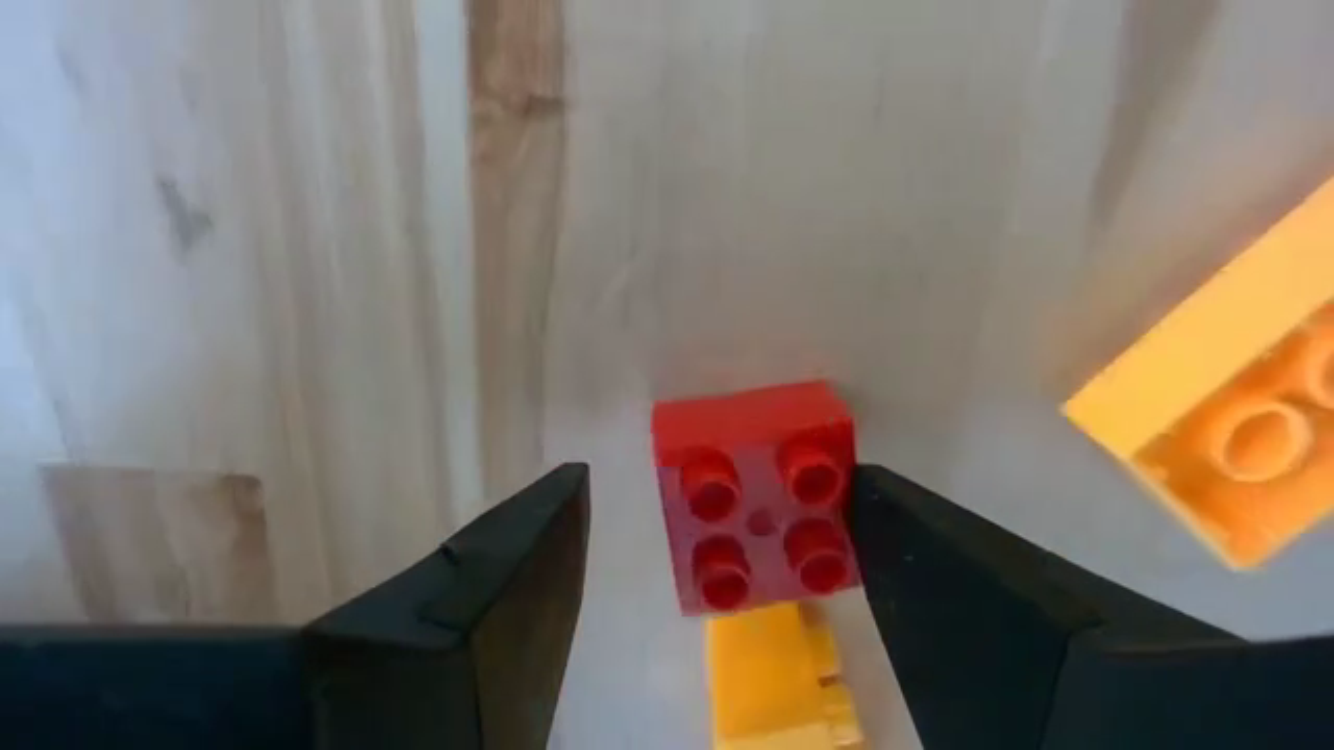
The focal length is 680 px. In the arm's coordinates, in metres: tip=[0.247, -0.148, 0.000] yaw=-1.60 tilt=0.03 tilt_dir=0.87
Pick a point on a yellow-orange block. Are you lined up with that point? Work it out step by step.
Yellow-orange block: pixel (1205, 407)
Going straight down, the gripper lands at: (734, 498)
Offset right in the picture ≈ 0.071 m
Offset up in the picture ≈ 0.017 m
Picture right, in the arm's axes = (cos(yaw), sin(yaw)) = (cos(-1.60), sin(-1.60)) = (-0.029, -1.000)
Picture up, in the arm's axes = (-sin(yaw), cos(yaw)) = (1.000, -0.029)
Move = offset right × picture right + offset up × picture up = 0.071 × (-0.029, -1.000) + 0.017 × (1.000, -0.029) = (0.015, -0.071) m
New position = tip + move = (0.247, -0.148) + (0.015, -0.071) = (0.262, -0.219) m
Length of the move = √(0.015² + (-0.071)²) = 0.073 m
Lined up (within 0.02 m)? 0.073 ≥ 0.02, so no
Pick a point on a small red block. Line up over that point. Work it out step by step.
Small red block: pixel (753, 448)
Going straight down, the gripper lands at: (734, 498)
Offset right in the picture ≈ 0.002 m
Offset up in the picture ≈ 0.010 m
Picture right, in the arm's axes = (cos(yaw), sin(yaw)) = (cos(-1.60), sin(-1.60)) = (-0.029, -1.000)
Picture up, in the arm's axes = (-sin(yaw), cos(yaw)) = (1.000, -0.029)
Move = offset right × picture right + offset up × picture up = 0.002 × (-0.029, -1.000) + 0.010 × (1.000, -0.029) = (0.010, -0.002) m
New position = tip + move = (0.247, -0.148) + (0.010, -0.002) = (0.257, -0.150) m
Length of the move = √(0.010² + (-0.002)²) = 0.010 m
Lined up before moving (within 0.02 m)? 0.010 < 0.02, so yes
